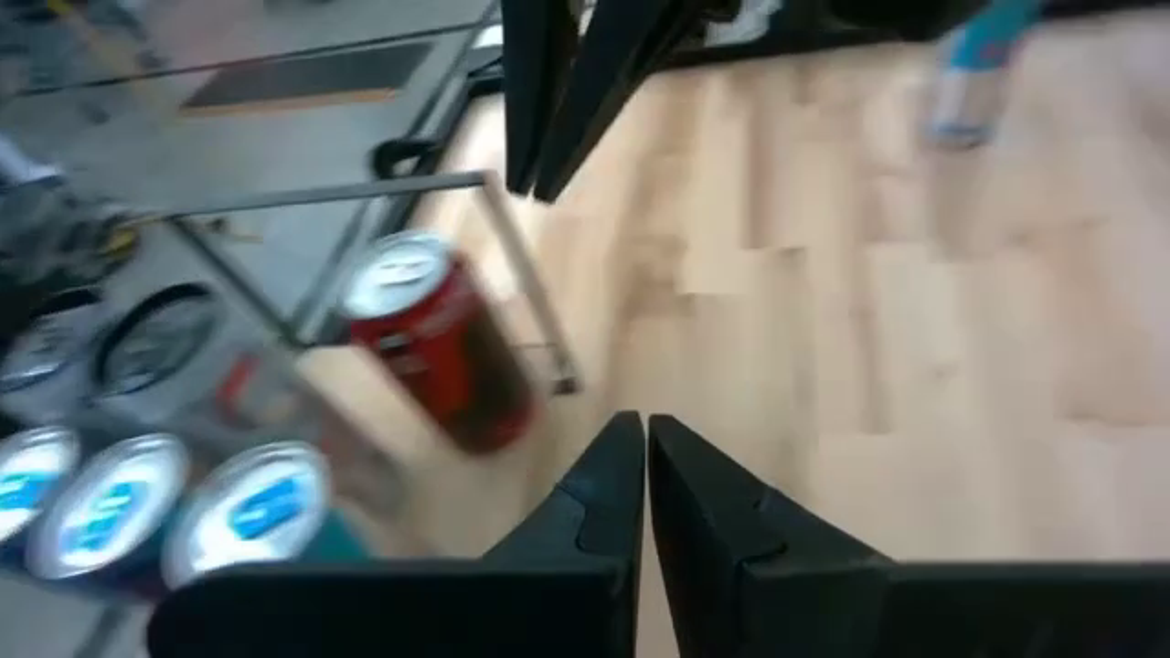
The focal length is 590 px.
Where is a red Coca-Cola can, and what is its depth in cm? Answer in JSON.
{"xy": [415, 311], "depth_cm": 25.2}
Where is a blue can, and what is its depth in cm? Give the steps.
Pixel: (980, 44)
Opposite edges: (944, 56), (1006, 79)
Apparent size = sqrt((1006 - 944)**2 + (79 - 56)**2) = 66 px
Physical size ~ 4.6 cm
Depth = focal length * physical size / apparent size = 590 * 4.6 / 66 = 41.1 cm
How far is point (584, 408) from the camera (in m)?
0.399
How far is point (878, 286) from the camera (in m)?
0.403
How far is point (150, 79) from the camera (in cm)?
348.7
